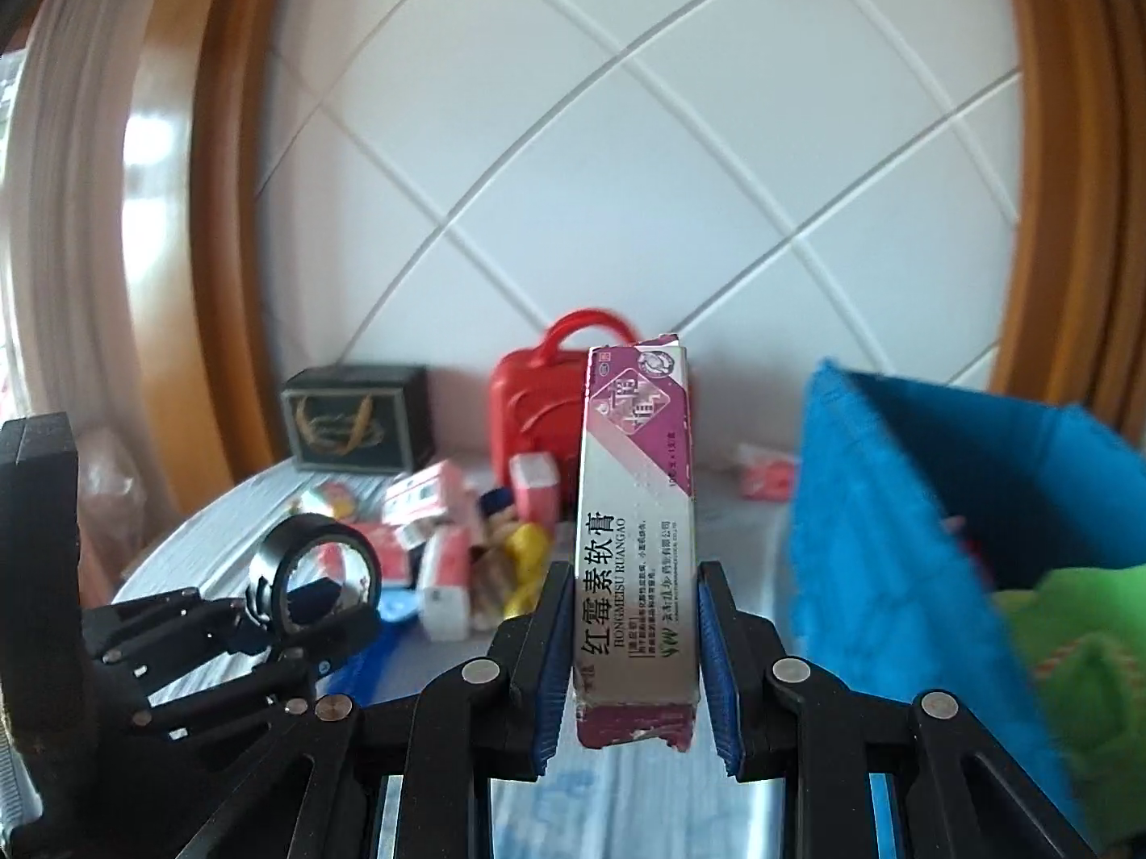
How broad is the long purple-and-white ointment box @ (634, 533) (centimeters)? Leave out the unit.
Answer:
2.7
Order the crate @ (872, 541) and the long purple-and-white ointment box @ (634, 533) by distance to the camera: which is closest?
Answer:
long purple-and-white ointment box
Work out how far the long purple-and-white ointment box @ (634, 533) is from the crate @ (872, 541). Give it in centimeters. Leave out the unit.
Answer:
22.9
